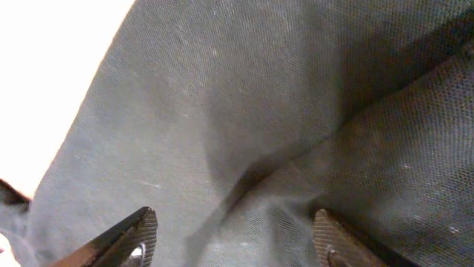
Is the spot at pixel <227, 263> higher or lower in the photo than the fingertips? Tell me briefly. In the photo, the spot at pixel <227, 263> appears lower than the fingertips.
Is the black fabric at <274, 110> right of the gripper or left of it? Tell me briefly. For the black fabric at <274, 110>, it's right.
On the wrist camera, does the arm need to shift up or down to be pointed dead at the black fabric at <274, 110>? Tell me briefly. Up from the camera's view.
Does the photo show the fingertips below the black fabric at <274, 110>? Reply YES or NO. YES.
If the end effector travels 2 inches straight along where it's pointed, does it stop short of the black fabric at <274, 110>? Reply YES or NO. NO
